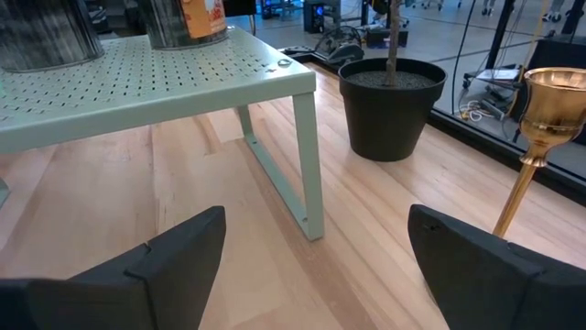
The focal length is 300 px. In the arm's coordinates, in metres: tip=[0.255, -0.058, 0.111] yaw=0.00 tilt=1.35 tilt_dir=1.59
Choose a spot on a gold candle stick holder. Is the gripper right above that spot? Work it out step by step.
Gold candle stick holder: pixel (552, 120)
Going straight down, the gripper lands: below the picture
Offset right in the picture ~ 0.109 m
Offset up in the picture ~ 0.042 m
Picture right, in the arm's axes = (cos(yaw), sin(yaw)) = (cos(0.00), sin(0.00)) = (1.000, 0.000)
Picture up, in the arm's axes = (-sin(yaw), cos(yaw)) = (0.000, 1.000)
Move = offset right * picture right + offset up * picture up = 0.109 * (1.000, 0.000) + 0.042 * (0.000, 1.000) = (0.109, 0.042) m
Goal = tip + move = (0.255, -0.058) + (0.109, 0.042) = (0.364, -0.016) m
Length of the move = sqrt(0.109**2 + 0.042**2) = 0.117 m
Lined up (within 0.02 m)? 0.117 >= 0.02, so no
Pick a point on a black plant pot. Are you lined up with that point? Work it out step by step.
Black plant pot: pixel (387, 111)
Going straight down, the gripper lands: below the picture
Offset right in the picture ~ 0.088 m
Offset up in the picture ~ 0.212 m
Picture right, in the arm's axes = (cos(yaw), sin(yaw)) = (cos(0.00), sin(0.00)) = (1.000, 0.000)
Picture up, in the arm's axes = (-sin(yaw), cos(yaw)) = (0.000, 1.000)
Move = offset right * picture right + offset up * picture up = 0.088 * (1.000, 0.000) + 0.212 * (0.000, 1.000) = (0.088, 0.212) m
Goal = tip + move = (0.255, -0.058) + (0.088, 0.212) = (0.343, 0.154) m
Length of the move = sqrt(0.088**2 + 0.212**2) = 0.230 m
Lined up (within 0.02 m)? 0.230 >= 0.02, so no
